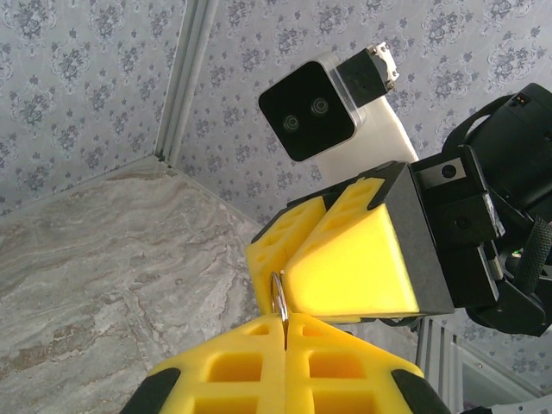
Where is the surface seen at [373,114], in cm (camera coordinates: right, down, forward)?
(4.6, -4.7, 16.9)

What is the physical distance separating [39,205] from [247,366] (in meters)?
0.647

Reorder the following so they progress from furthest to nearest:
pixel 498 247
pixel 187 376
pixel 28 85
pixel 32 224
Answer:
pixel 32 224 → pixel 28 85 → pixel 498 247 → pixel 187 376

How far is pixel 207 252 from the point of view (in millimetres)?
645

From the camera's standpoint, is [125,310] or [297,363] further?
[125,310]

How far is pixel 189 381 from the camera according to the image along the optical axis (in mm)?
60

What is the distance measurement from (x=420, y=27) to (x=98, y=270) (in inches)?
25.36

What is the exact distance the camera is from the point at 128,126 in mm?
703

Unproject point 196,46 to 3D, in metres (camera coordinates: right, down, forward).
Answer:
(-0.175, -0.335, 0.699)

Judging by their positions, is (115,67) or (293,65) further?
(293,65)

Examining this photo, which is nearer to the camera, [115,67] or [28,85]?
[28,85]

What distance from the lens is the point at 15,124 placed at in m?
0.487

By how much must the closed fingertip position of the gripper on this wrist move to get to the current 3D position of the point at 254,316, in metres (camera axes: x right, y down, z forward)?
(-0.046, 0.152, 0.484)

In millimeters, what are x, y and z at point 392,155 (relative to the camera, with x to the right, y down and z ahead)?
(58, -27, 175)

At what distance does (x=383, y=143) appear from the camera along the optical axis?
173 millimetres

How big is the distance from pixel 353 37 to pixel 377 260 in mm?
586

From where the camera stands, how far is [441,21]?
1.732 ft

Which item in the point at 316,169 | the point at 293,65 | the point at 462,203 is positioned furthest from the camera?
the point at 316,169

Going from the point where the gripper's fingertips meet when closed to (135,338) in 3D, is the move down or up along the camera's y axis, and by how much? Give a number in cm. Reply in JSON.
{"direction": "down", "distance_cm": 14.9}

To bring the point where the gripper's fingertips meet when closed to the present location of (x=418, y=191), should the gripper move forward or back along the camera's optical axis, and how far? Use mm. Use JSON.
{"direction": "forward", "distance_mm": 59}

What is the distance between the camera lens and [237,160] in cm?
79.7

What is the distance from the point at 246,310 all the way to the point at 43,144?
433 mm

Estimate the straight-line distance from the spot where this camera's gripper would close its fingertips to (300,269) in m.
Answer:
0.019

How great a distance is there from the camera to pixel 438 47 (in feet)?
1.784

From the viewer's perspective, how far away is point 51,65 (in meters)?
0.486

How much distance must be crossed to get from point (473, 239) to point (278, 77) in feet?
1.980

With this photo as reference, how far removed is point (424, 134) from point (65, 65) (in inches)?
23.56
